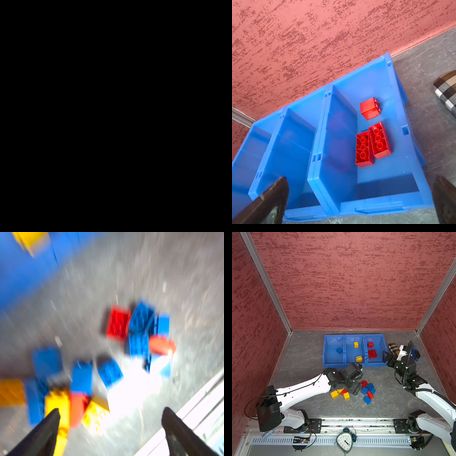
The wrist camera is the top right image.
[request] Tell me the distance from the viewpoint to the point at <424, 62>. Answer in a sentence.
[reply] From the lens, the point at <424, 62> is about 35.9cm away.
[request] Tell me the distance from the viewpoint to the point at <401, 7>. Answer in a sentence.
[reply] From the lens, the point at <401, 7> is about 36.6cm away.
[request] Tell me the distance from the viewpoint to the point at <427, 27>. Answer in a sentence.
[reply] From the lens, the point at <427, 27> is about 39.9cm away.
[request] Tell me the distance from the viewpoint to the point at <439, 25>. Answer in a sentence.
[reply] From the lens, the point at <439, 25> is about 39.2cm away.
